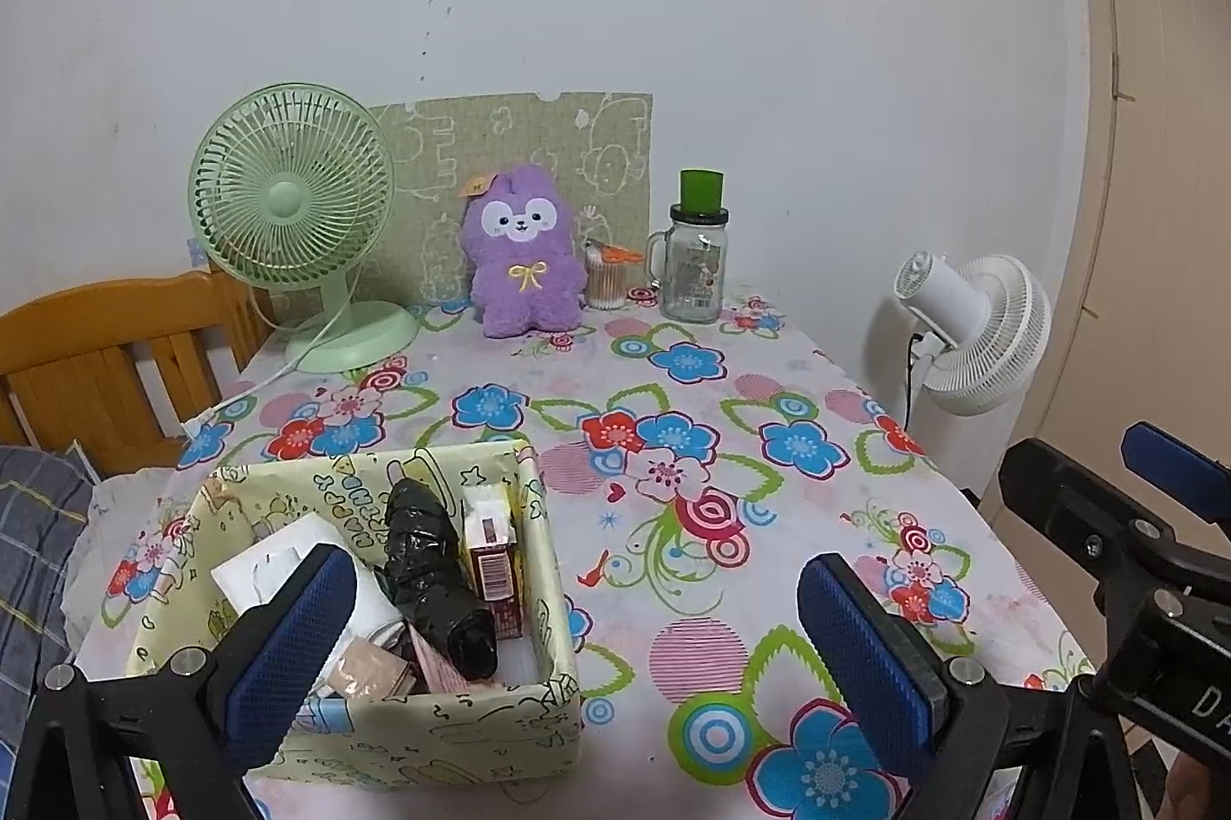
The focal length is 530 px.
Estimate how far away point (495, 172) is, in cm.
66.2
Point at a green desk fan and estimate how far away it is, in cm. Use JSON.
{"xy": [290, 184], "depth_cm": 41.8}
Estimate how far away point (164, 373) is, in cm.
67.8
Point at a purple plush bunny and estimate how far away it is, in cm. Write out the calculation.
Position in the image: (517, 231)
Opposite edges: (472, 261), (570, 243)
Apparent size = sqrt((570 - 472)^2 + (261 - 243)^2) = 100 px
Real size ≈ 12.0 cm
Distance = focal length * real size / apparent size = 530 * 12.0 / 100 = 63.6 cm
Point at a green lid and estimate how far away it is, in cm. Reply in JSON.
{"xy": [700, 188], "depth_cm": 58.2}
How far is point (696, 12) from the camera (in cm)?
57.6
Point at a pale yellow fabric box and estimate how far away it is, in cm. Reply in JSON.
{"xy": [507, 732], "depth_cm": 17.2}
